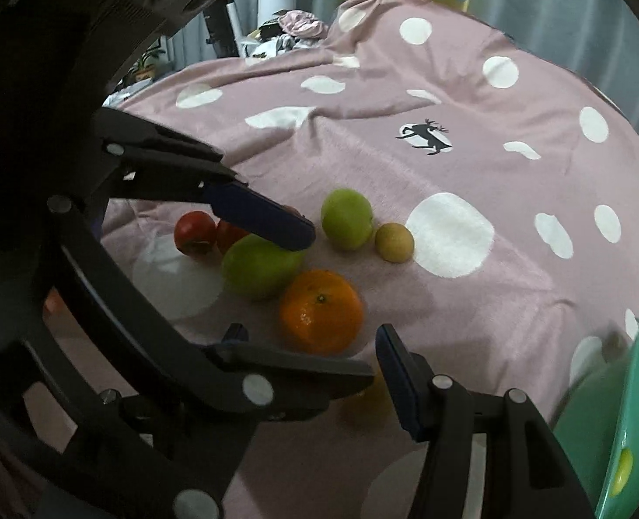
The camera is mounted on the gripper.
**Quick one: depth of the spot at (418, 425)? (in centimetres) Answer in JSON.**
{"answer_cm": 6.2}

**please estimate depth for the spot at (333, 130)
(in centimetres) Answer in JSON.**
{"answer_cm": 22.8}

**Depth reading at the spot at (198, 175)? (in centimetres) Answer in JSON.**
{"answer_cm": 9.5}

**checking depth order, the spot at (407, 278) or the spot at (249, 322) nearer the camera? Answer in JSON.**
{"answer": "spot at (249, 322)"}

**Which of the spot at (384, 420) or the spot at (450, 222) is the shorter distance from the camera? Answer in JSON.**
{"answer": "spot at (384, 420)"}

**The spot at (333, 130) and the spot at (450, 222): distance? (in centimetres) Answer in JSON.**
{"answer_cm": 13.3}

